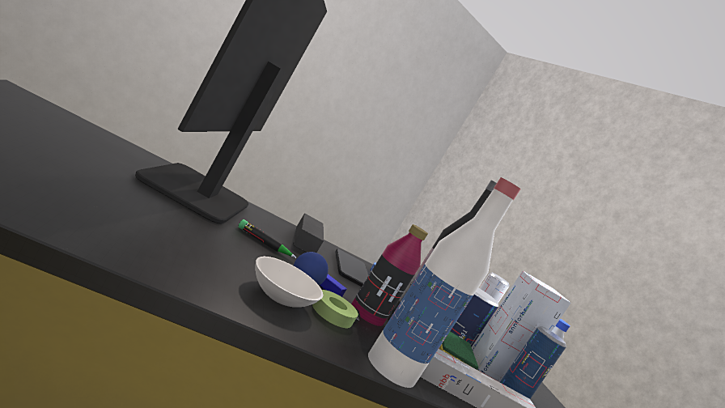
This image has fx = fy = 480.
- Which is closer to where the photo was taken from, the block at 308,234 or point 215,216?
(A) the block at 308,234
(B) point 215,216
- B
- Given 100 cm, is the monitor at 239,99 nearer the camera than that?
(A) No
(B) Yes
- B
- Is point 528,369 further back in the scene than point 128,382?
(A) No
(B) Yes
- A
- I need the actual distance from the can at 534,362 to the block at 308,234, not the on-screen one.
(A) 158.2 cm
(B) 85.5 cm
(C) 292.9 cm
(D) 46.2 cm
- D
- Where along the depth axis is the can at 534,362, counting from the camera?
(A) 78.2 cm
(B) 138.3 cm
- A
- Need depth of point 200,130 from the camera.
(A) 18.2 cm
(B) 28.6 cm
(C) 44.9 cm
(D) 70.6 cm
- D
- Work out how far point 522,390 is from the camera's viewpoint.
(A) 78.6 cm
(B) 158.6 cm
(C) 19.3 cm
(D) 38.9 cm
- A
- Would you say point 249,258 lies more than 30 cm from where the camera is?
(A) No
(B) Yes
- B
